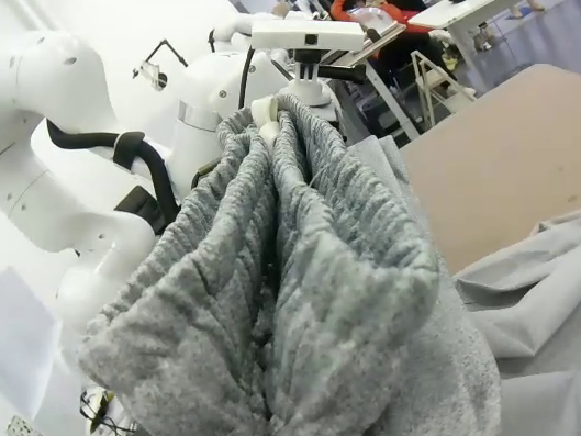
(1) Tell me the distance between the camera and the point at (53,264). Answer in cm.
Solution: 278.7 centimeters.
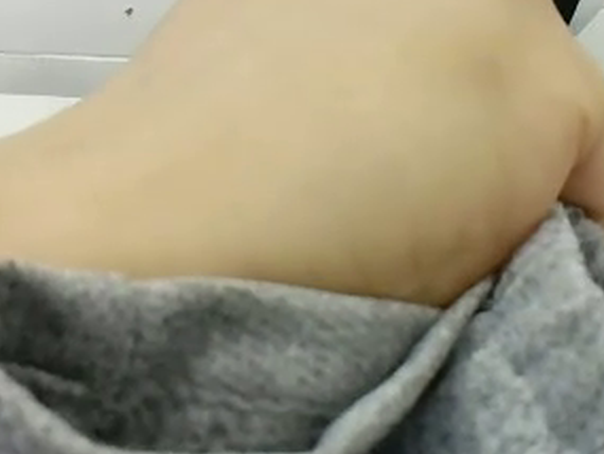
(2) Tell me the distance between the camera and the point at (26,68). Answer in cm.
Solution: 186.1 centimeters.
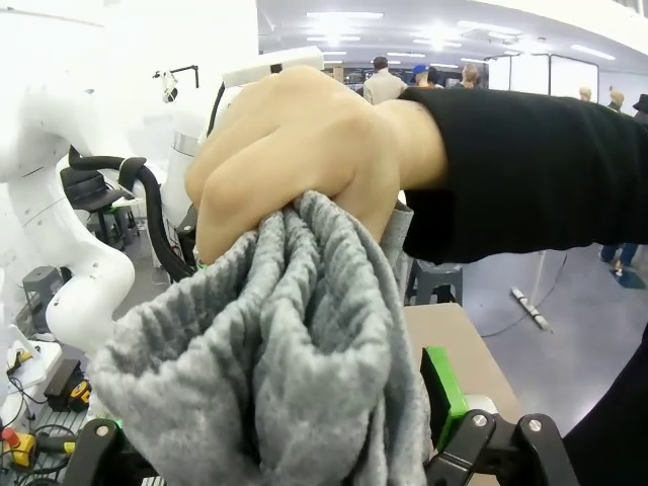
(3) Tell me the distance between the camera and the point at (613,73). Answer in cm.
Solution: 381.2 centimeters.
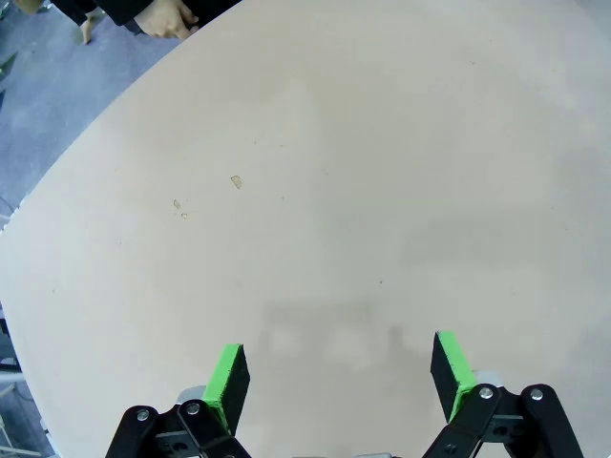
(4) Tell me the distance between the camera and the point at (65,139). Answer in cm.
Solution: 149.6 centimeters.
